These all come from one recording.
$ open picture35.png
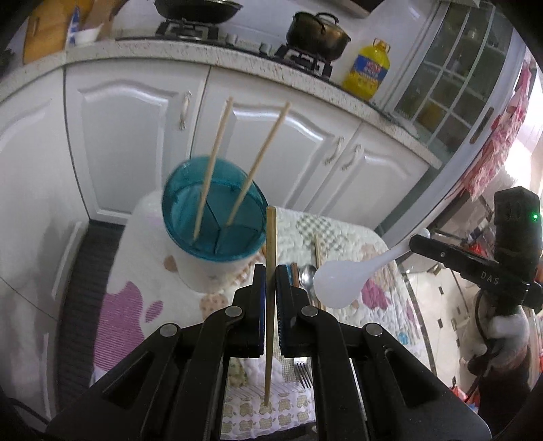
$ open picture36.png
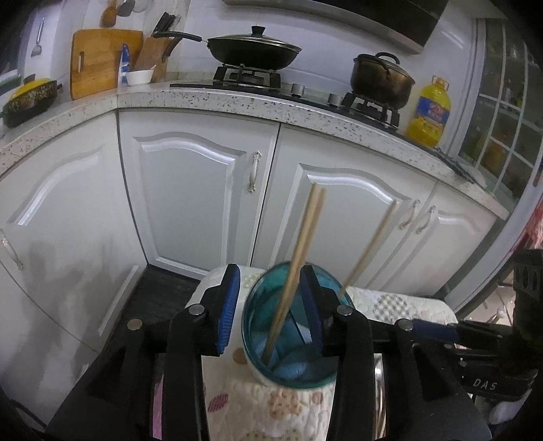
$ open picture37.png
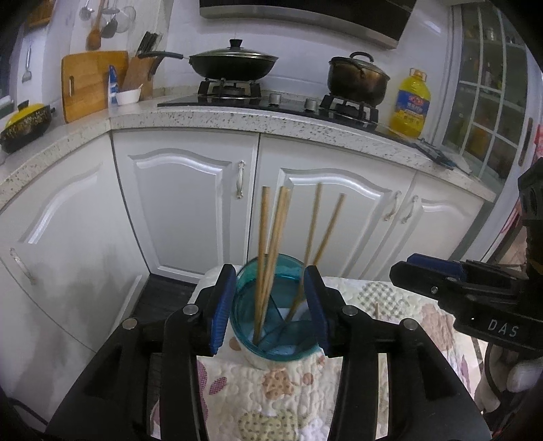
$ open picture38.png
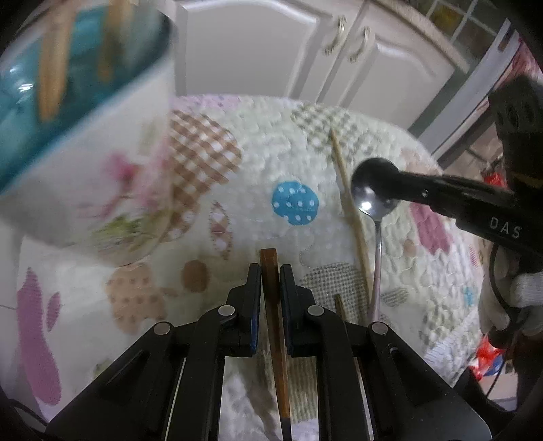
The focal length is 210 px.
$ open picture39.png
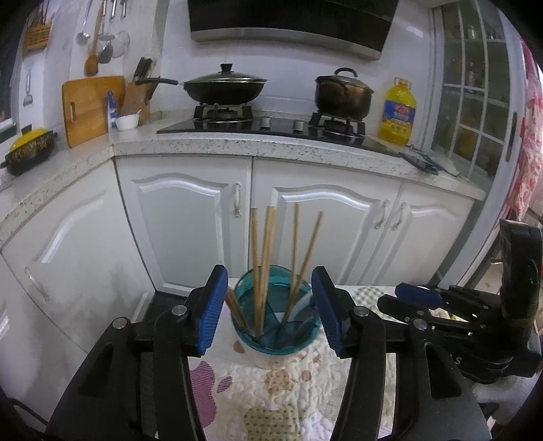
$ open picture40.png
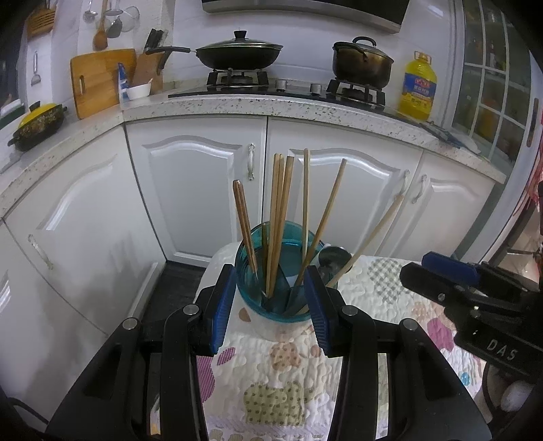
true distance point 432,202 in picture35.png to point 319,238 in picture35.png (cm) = 67
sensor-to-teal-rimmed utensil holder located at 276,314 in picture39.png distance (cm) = 29
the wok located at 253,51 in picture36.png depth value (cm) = 46
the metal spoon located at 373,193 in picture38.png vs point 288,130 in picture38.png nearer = metal spoon located at 373,193 in picture38.png
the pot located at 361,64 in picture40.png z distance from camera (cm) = 48
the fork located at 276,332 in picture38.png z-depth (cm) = 11
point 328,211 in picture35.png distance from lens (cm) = 82
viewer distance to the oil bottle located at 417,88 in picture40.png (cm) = 61
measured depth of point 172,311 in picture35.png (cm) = 23
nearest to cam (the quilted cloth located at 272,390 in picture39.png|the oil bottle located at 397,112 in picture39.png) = quilted cloth
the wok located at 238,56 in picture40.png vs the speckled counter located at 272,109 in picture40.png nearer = speckled counter
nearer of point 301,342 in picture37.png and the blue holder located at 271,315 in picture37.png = point 301,342 in picture37.png
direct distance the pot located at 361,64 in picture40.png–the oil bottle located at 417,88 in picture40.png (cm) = 40
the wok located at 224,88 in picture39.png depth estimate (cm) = 58
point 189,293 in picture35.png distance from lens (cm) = 26
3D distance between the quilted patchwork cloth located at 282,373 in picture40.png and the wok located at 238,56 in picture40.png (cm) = 81
